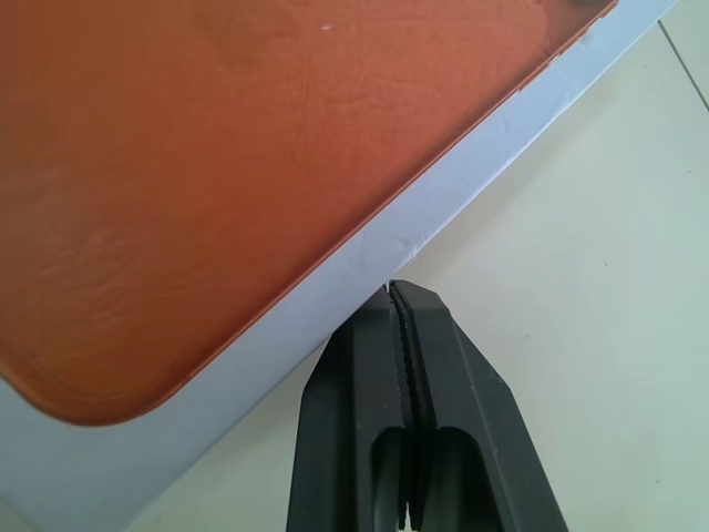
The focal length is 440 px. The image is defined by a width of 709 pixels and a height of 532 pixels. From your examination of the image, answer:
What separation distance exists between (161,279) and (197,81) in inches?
1.58

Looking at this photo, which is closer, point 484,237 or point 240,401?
point 240,401

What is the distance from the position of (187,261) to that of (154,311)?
0.011 metres

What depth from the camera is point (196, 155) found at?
3.36 inches

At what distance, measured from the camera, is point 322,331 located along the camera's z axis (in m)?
0.076

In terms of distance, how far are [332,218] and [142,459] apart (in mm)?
54

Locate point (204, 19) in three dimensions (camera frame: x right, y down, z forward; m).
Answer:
(-0.030, -0.050, 0.089)

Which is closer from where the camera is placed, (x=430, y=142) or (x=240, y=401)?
(x=240, y=401)

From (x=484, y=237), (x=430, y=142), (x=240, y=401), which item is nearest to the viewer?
(x=240, y=401)

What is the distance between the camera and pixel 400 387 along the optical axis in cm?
6.6

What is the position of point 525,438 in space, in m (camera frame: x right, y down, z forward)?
(0.025, 0.024, 0.061)

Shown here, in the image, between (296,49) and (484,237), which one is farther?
(484,237)

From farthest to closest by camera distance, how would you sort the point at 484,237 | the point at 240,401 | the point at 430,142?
the point at 484,237 → the point at 430,142 → the point at 240,401

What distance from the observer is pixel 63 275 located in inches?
3.03

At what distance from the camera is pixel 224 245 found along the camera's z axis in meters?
0.084

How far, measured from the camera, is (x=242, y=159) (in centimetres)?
8.7

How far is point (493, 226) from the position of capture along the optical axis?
0.129 metres

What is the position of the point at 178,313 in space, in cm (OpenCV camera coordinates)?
(-3.1, 0.9, 8.1)

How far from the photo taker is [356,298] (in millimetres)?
78

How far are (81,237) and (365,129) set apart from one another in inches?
2.32

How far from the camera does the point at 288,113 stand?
0.090 m

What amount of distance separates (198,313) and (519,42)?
9.7 cm
